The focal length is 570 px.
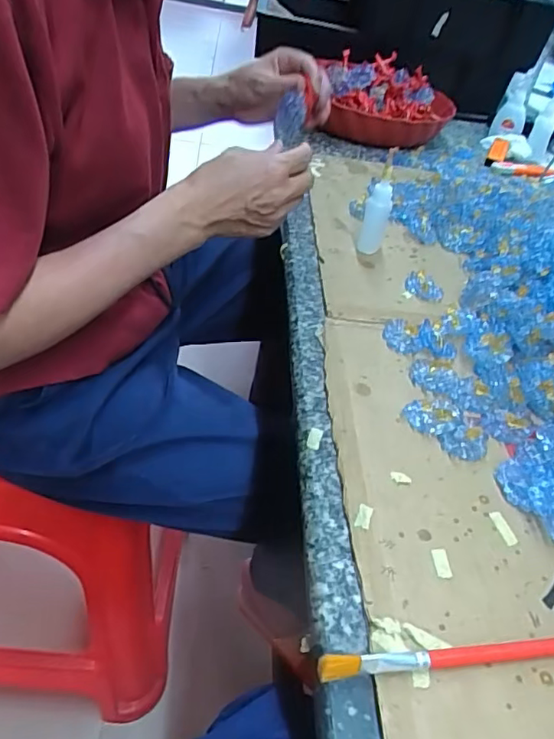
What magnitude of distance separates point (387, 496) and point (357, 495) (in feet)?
0.058

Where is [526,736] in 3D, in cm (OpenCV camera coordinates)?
(10.7, 15.7, 24.4)

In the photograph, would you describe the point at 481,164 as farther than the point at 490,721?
Yes

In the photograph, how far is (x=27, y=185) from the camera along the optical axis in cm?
34.9

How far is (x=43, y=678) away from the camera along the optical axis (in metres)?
0.775

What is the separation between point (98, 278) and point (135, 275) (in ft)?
0.099

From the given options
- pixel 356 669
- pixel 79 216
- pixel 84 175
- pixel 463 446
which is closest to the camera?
pixel 356 669

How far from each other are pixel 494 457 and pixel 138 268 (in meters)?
0.290

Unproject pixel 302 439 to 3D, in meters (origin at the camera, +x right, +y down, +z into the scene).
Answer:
(0.016, 0.045, 0.362)

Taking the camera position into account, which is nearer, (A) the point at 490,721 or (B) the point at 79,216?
(A) the point at 490,721

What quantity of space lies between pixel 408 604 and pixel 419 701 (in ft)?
0.145

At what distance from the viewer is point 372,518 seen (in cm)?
31.6

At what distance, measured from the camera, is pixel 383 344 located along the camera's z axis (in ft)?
1.436

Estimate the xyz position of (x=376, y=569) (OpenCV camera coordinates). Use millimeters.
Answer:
(51, 103, 294)

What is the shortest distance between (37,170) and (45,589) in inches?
32.22

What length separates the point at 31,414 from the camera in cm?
50.1

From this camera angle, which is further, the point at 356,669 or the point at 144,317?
the point at 144,317

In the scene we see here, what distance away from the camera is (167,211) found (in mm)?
442

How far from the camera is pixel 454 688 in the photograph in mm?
254

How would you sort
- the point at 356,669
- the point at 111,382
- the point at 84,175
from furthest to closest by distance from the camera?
the point at 111,382
the point at 84,175
the point at 356,669

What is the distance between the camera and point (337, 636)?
0.269 m

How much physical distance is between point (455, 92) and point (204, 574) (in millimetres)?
951

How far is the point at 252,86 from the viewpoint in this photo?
23.07 inches
